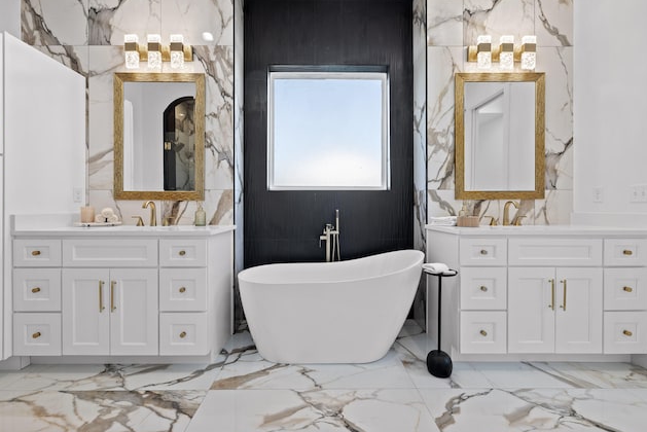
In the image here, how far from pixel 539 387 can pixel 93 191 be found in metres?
3.21

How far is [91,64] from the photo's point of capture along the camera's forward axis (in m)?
3.11

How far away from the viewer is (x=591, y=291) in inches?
97.6

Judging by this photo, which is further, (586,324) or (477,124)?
(477,124)

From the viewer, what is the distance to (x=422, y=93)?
326cm

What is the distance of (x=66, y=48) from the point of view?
310cm

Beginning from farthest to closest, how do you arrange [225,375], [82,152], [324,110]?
[324,110], [82,152], [225,375]

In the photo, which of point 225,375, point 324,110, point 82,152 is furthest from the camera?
point 324,110

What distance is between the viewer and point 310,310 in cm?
249

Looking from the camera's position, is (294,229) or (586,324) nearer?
(586,324)

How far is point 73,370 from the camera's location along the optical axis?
8.10 feet

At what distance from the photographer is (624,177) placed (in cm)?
276

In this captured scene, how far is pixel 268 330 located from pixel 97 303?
1.02m

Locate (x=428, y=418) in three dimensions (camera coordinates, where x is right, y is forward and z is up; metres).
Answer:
(0.48, 1.93, -0.93)

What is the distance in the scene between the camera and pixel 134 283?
2.46m

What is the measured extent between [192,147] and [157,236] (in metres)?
0.92

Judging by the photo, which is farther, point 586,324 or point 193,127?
point 193,127

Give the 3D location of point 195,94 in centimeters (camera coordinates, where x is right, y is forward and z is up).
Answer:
(-95, 312, 91)

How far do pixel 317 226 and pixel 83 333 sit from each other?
6.03 feet

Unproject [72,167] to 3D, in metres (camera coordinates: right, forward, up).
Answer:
(-1.78, 2.94, 0.35)

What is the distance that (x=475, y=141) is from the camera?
3.13 m

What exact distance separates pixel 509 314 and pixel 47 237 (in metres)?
2.76

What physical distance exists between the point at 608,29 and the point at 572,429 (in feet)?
8.48
